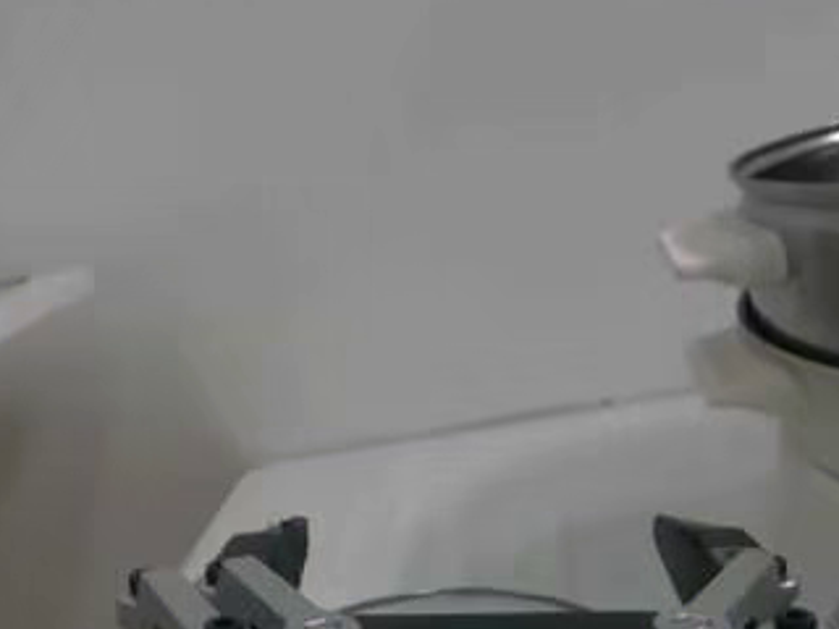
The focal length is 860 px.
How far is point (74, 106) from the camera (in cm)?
71.9
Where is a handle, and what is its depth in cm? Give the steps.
Position in the image: (724, 250)
Edges: (664, 248), (785, 248)
Size in the image = 785 - 664 = 121 px
Actual size ≈ 5.5 cm
Depth = focal length * actual size / size in the image = 860 * 5.5 / 121 = 39.1 cm
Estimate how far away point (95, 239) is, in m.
0.748
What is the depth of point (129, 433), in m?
0.794
